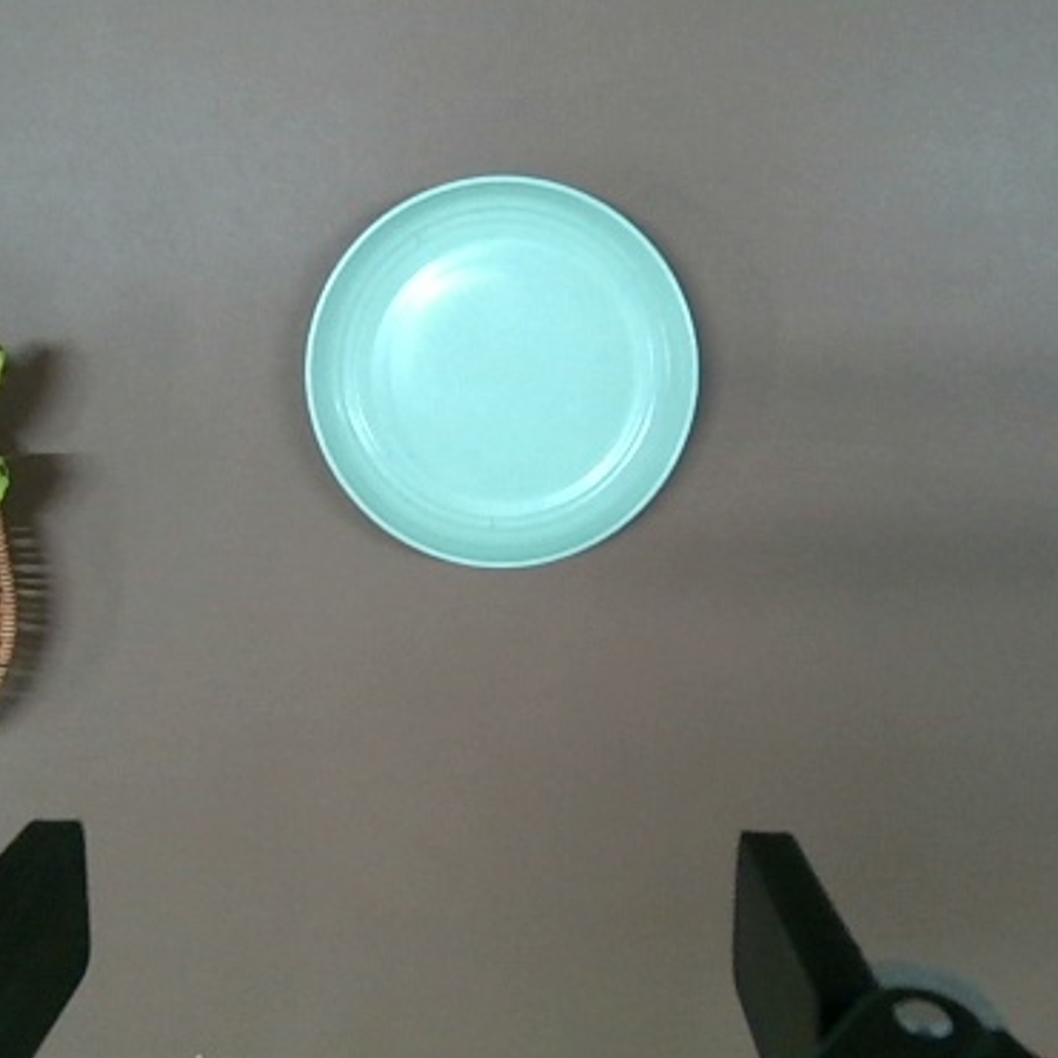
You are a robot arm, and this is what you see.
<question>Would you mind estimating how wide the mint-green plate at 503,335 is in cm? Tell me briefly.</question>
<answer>The physical width of the mint-green plate at 503,335 comes out to 19.9 cm.</answer>
